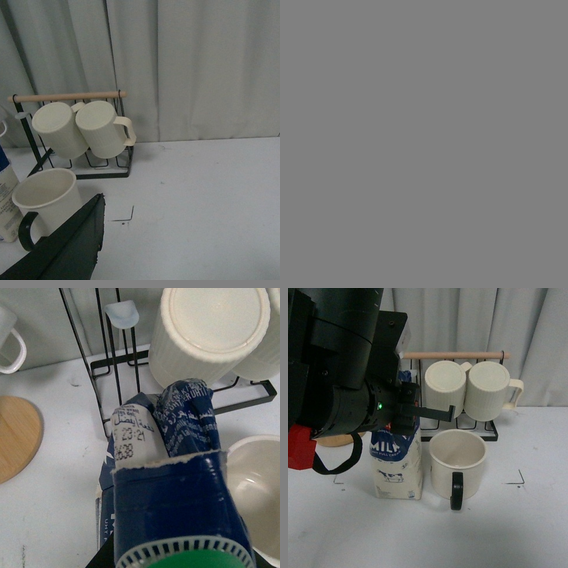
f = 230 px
> Relative to the gripper's current aim, how far over and up or down is the cup near (46, 195)? Report lengths in millimeters.
You'd go 233 mm left and 218 mm down.
> How far does the TCP still need to travel forward to reach the level of the cup near (46, 195)? Report lengths in millimeters.
234 mm ahead.
